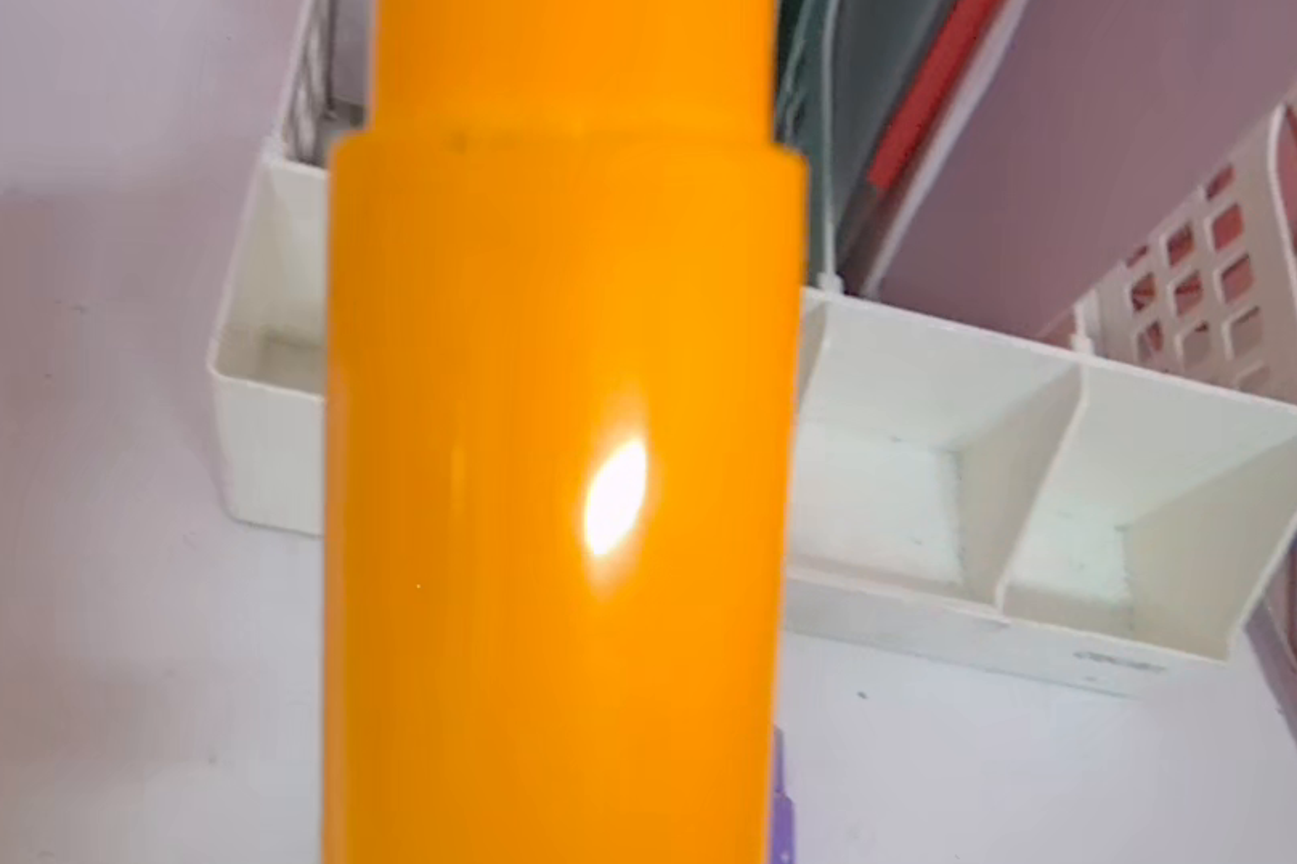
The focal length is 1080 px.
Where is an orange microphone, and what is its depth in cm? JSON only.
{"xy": [554, 527], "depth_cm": 6.9}
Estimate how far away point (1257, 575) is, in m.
0.345
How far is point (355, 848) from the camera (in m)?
0.076
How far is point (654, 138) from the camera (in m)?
0.069
